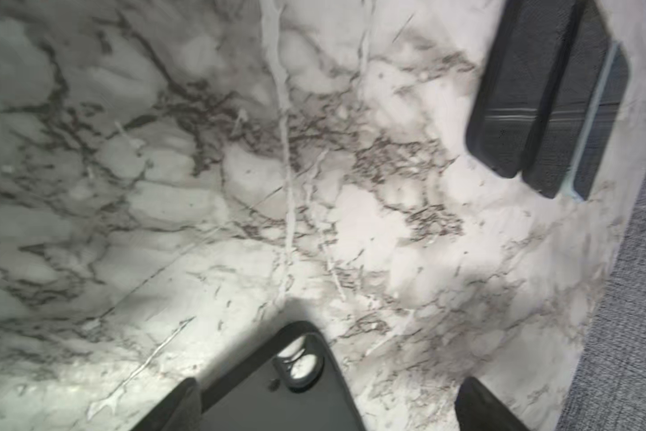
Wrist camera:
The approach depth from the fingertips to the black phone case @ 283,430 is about 1.5 inches.
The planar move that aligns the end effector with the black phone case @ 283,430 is 0.9 inches left and 3.2 inches down.
